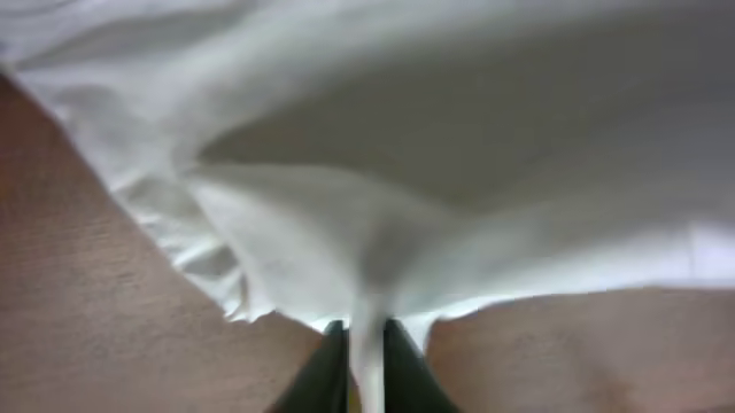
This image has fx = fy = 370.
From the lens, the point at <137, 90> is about 0.12 m away.
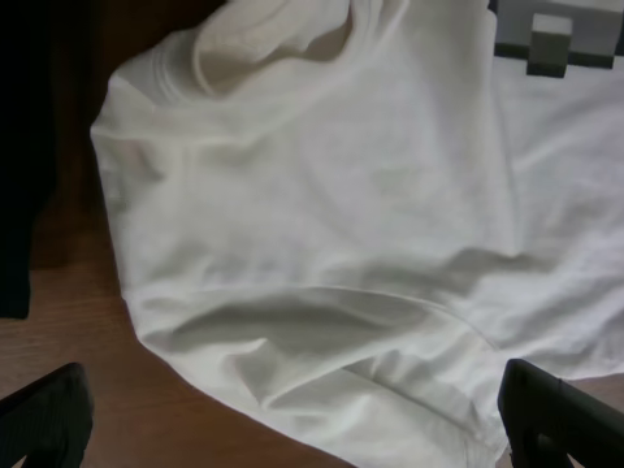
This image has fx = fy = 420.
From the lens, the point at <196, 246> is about 0.17 m away.
